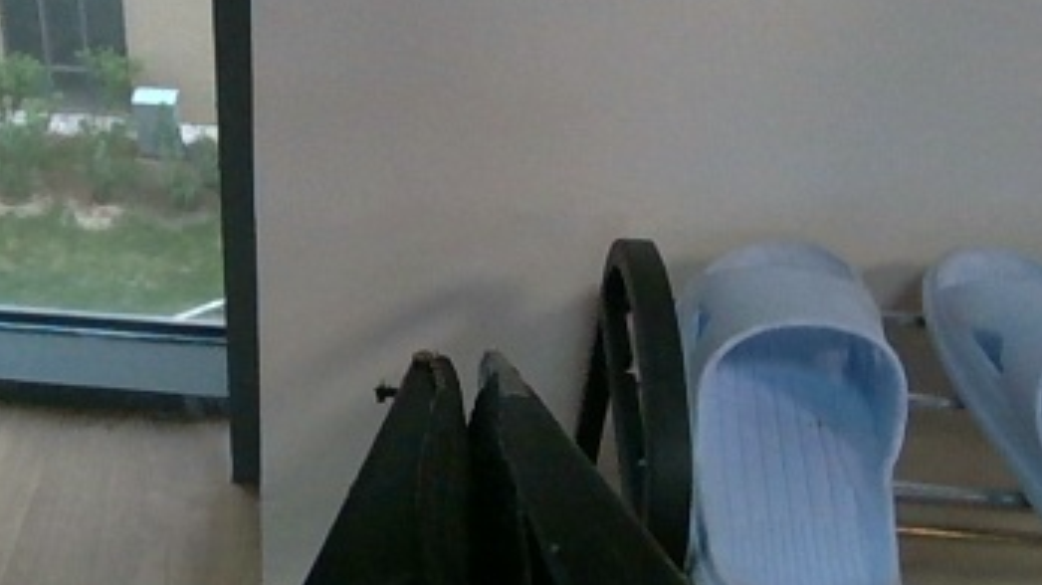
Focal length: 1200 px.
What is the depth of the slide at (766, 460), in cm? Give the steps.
True size ≈ 8.7 cm
Edges: (691, 462), (897, 457)
Apparent size = √((897 − 691)² + (462 − 457)²) = 206 px
Distance from the camera = focal length × true size ÷ apparent size = 1200 × 8.7 ÷ 206 = 50.7 cm
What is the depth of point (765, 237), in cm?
63.7
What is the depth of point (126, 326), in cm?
126.3
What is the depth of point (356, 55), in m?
0.597
